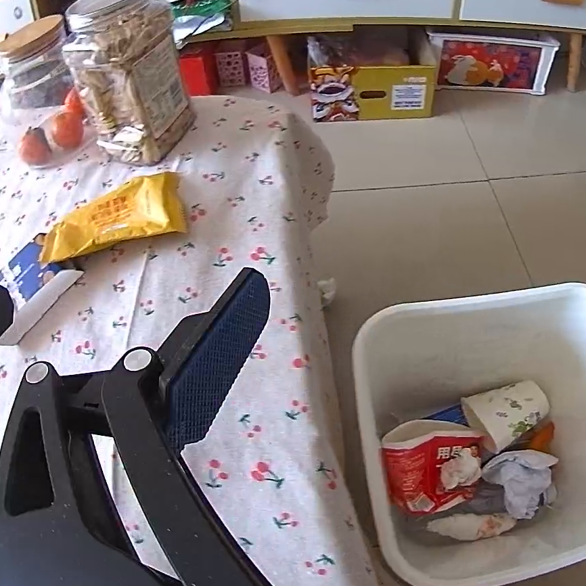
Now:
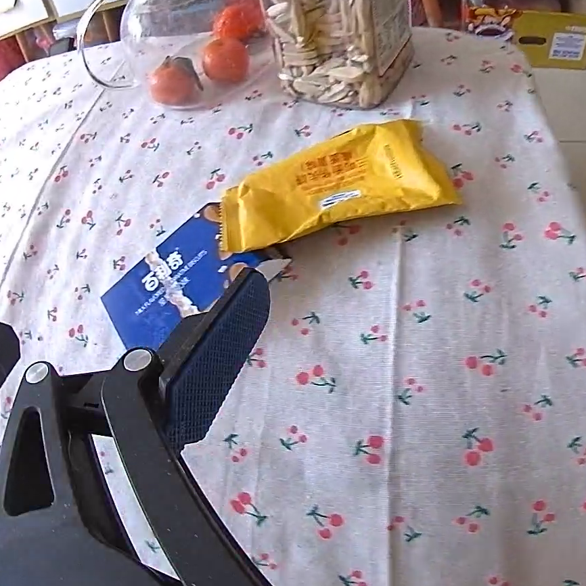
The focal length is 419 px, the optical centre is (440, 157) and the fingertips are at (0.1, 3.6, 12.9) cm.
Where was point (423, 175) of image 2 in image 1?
[161, 211]
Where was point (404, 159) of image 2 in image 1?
[154, 200]
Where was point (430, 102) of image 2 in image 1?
[193, 157]
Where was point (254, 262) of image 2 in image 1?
[56, 270]
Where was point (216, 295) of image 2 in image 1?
[35, 291]
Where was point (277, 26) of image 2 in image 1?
[87, 104]
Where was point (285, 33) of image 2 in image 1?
[92, 110]
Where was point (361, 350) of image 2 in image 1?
[111, 332]
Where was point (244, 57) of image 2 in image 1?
[80, 127]
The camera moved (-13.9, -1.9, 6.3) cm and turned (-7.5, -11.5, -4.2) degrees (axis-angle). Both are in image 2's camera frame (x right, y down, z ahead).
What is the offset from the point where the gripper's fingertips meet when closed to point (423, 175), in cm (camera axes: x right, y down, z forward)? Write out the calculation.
Match in image 1: (161, 211)
Lens distortion: too large to triangulate
Depth ~ 22.6 cm
Right of the camera = (x - centre x) * depth / focal length = (423 - 440) * 22.6 / 419 = -0.9 cm
Down from the camera = (y - centre y) * depth / focal length = (175 - 157) * 22.6 / 419 = 1.0 cm
Offset = (right, down, depth) - fingertips = (-0.9, 1.0, 22.6) - (0.1, 3.6, 12.9) = (-1.0, -2.6, 9.7) cm
Between the fingers? no
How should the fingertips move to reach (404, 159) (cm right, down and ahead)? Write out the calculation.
Match in image 1: (154, 200)
Lens distortion: too large to triangulate
Depth ~ 23.5 cm
Right of the camera = (x - centre x) * depth / focal length = (404 - 440) * 23.5 / 419 = -2.0 cm
Down from the camera = (y - centre y) * depth / focal length = (159 - 157) * 23.5 / 419 = 0.1 cm
Offset = (right, down, depth) - fingertips = (-2.0, 0.1, 23.5) - (0.1, 3.6, 12.9) = (-2.1, -3.5, 10.6) cm
Between the fingers? no
